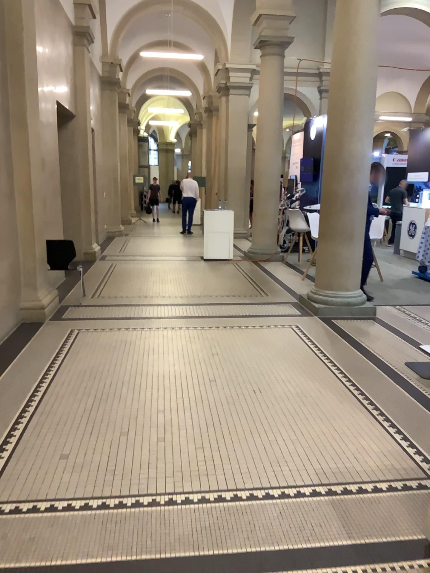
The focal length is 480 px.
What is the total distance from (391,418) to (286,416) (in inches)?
27.1

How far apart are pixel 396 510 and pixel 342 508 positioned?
0.25 metres

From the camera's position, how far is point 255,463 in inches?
104

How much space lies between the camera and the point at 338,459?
2.68 metres

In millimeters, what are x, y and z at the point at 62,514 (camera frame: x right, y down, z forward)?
(-695, 1077, 2201)

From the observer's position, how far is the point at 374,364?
4074 mm

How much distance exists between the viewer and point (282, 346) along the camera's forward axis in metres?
4.49

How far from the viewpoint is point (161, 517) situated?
2203 millimetres

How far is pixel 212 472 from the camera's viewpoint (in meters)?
2.54

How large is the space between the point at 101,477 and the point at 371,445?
1555 millimetres

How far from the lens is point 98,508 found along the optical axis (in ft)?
7.38

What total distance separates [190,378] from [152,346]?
82 cm

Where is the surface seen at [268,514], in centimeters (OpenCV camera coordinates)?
(25, 109, 223)

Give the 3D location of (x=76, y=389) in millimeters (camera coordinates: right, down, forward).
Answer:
(-1004, 796, 3492)

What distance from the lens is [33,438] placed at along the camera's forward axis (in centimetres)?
283

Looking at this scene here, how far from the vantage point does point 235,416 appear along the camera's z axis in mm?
3141
